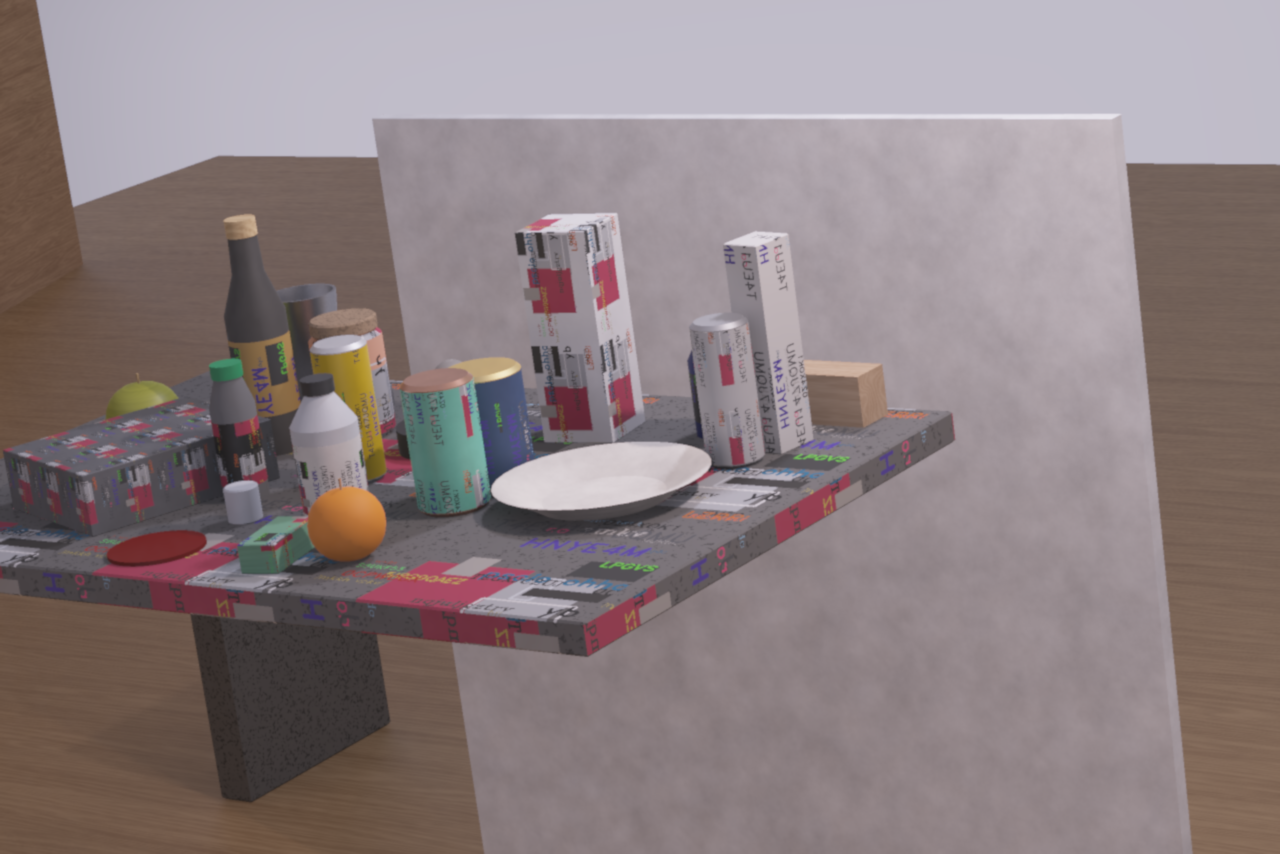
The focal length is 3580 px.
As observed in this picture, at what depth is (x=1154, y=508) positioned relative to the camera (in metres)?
3.625

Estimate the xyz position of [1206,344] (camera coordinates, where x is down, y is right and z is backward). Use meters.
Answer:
(-0.150, 1.033, -6.524)

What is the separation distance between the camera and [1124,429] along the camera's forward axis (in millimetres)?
3606

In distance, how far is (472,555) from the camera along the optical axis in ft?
10.064

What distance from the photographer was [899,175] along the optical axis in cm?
367.1

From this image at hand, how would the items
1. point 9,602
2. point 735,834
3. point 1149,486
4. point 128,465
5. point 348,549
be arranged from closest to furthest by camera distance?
point 348,549
point 128,465
point 1149,486
point 735,834
point 9,602

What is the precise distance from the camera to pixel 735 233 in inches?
150.07

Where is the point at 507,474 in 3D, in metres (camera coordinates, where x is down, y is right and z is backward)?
(0.043, -0.119, -3.213)

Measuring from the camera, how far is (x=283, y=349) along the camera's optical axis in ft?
11.318

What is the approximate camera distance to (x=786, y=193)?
3.759 meters

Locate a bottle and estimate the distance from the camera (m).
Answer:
(236,427), 3.300 m

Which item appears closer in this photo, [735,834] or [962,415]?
[962,415]

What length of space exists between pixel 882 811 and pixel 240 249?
1.012m

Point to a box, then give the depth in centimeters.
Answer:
(275,546), 308.4 centimeters

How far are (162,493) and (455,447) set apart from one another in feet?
1.041

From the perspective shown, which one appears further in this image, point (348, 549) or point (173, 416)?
point (173, 416)

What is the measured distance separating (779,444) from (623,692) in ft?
2.993

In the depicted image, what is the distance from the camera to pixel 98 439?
11.090 ft

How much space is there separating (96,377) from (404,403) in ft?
14.225
